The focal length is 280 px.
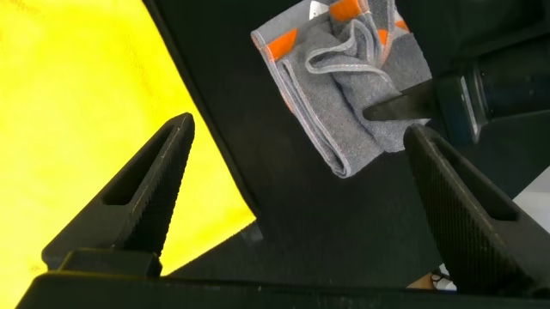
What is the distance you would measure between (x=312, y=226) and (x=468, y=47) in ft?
1.143

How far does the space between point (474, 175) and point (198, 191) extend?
0.221m

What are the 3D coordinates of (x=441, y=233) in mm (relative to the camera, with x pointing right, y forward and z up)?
(57, 92, -27)

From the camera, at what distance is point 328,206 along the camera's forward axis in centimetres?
31.4

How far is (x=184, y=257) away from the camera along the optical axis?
0.845 ft

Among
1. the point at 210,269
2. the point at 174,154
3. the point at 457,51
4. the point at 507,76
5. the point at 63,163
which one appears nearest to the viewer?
the point at 174,154

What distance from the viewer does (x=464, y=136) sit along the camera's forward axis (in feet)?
0.638

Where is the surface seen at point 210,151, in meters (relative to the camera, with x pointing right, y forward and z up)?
(-0.056, 0.268, 0.002)

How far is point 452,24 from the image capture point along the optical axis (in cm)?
39.0

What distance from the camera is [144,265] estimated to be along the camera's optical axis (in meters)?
0.060

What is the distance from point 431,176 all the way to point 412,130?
0.076 feet

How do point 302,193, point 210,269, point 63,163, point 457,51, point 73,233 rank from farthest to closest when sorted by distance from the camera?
point 457,51, point 302,193, point 210,269, point 63,163, point 73,233

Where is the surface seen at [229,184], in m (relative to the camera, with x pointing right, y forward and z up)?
(-0.039, 0.273, -0.031)

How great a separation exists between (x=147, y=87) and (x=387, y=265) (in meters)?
0.332

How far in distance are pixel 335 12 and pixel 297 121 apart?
0.386ft

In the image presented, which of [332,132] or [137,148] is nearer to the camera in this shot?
[137,148]

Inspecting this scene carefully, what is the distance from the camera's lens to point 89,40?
0.238 meters

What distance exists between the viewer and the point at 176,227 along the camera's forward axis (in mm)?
256

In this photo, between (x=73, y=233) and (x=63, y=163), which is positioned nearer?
(x=73, y=233)

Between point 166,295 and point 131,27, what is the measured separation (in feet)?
0.874

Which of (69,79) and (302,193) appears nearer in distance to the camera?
(69,79)

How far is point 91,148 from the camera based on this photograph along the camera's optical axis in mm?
236

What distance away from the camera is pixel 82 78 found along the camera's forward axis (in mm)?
236
